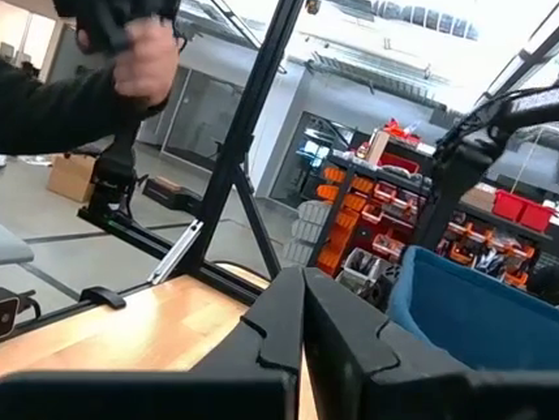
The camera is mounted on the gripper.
By my estimate, the point at (50, 351) is 44 cm from the camera.
Of the point at (93, 13) and the point at (25, 215), the one sitting further away is the point at (25, 215).
The depth of the point at (398, 228) is 250 cm.
The camera's distance to the point at (537, 356) comes out to 33 cm.
Between the point at (487, 268) and the point at (235, 50), the greater distance from the camera belongs to the point at (235, 50).
The 3D distance between the point at (93, 13) and the point at (537, 356) comes to 46 cm.
